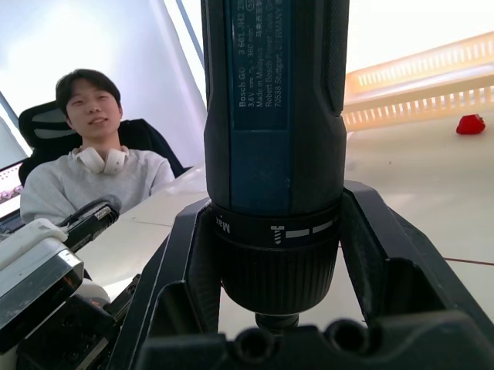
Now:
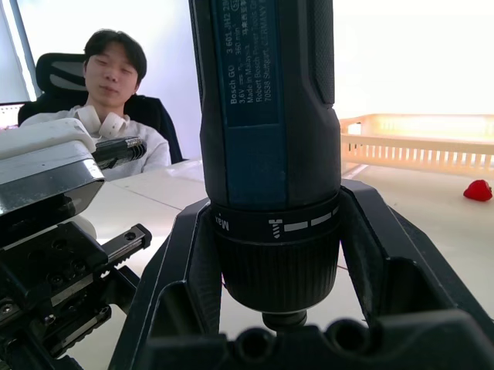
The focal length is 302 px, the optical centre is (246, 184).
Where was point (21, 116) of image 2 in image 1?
[22, 175]
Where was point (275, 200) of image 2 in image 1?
moved
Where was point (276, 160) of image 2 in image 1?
moved
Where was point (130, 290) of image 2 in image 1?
hidden
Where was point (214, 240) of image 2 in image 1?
on the gripper
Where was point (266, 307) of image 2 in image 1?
on the gripper
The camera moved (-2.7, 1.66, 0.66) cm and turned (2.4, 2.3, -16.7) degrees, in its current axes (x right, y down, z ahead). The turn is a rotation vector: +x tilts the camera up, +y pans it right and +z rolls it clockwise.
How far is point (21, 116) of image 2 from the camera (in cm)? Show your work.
In image 1: (22, 175)
Lens distortion: small
Without the rotation = (22, 175) rotated by (-2.4, -2.3, 16.7) degrees = (15, 120)
Parallax in x = 15 − 21 = -6 px, too small to triangulate
Estimated depth ≈ 105.0 cm
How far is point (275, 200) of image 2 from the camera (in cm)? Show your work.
In image 1: it moved, so can't triangulate
Estimated depth ≈ 7.2 cm
